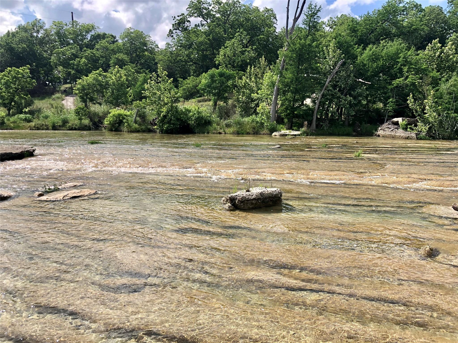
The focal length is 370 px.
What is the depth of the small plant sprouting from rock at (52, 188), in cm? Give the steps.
Endpoints: (43, 190), (59, 189)
Real size: about 35.6 cm
Size in pixels = sqrt((59 - 43)^2 + (190 - 189)^2) = 16 px
Depth = focal length * real size / size in pixels = 370 * 35.6 / 16 = 823.2 cm
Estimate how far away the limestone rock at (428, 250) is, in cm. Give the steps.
Endpoints: (421, 248), (437, 255)
Real size: about 20.9 cm
Size in pixels = sqrt((437 - 421)^2 + (255 - 248)^2) = 17 px
Depth = focal length * real size / size in pixels = 370 * 20.9 / 17 = 454.9 cm
